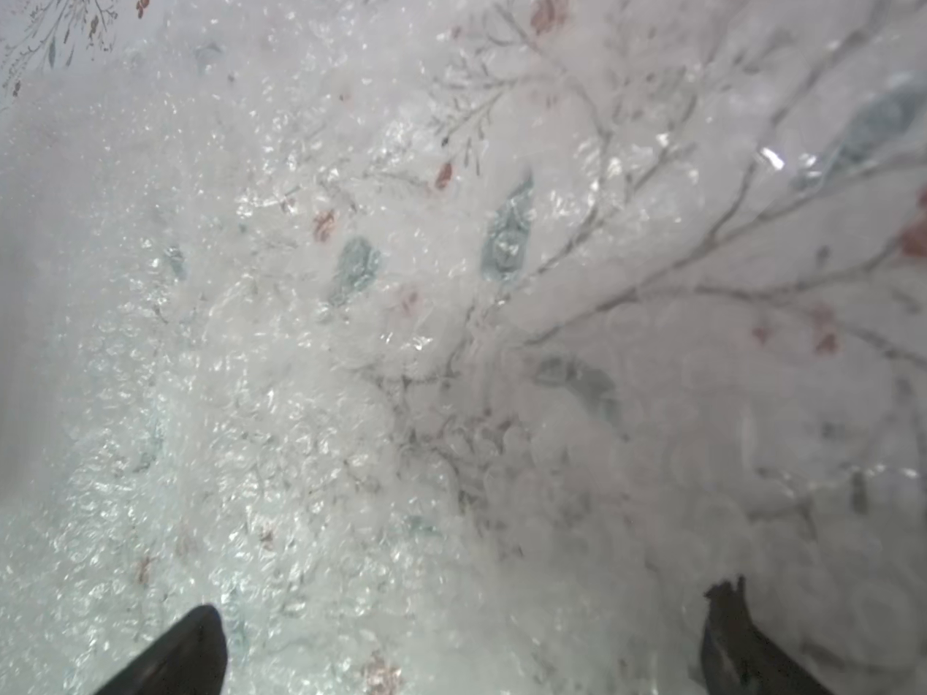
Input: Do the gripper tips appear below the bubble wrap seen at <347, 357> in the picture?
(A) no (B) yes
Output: (B) yes
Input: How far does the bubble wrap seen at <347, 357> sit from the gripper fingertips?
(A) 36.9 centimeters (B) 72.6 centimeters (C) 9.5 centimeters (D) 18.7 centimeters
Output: (C) 9.5 centimeters
